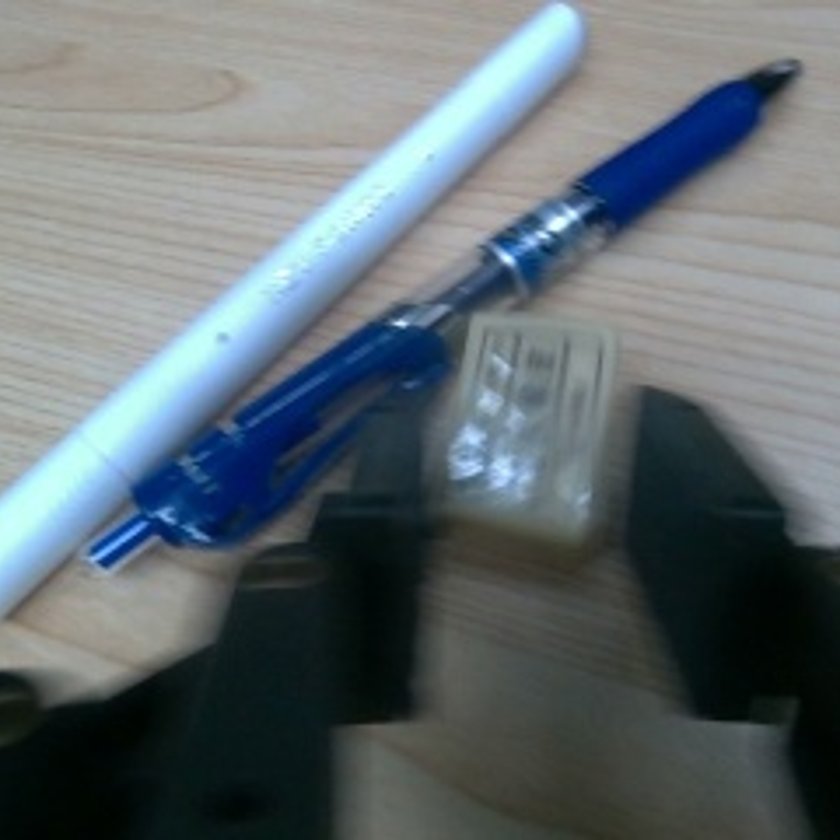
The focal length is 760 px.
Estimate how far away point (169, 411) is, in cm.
11.4
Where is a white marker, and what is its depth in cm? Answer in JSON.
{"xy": [26, 533], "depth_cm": 10.4}
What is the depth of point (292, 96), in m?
0.16
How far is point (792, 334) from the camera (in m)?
0.12
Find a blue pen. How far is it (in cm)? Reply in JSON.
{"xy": [222, 491], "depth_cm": 10.8}
